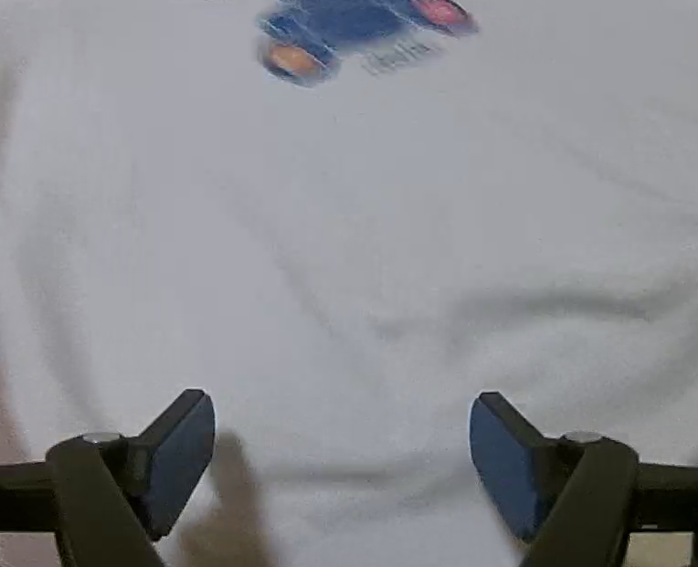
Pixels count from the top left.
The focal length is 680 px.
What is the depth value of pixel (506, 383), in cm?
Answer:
18.1 centimetres.
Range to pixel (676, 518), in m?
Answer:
0.089 metres.
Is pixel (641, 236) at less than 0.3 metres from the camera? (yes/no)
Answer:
Yes.
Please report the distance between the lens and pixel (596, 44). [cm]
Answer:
28.6 centimetres.
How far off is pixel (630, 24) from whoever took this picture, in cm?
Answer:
29.9 centimetres.
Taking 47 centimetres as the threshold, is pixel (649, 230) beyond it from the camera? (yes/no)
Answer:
No.
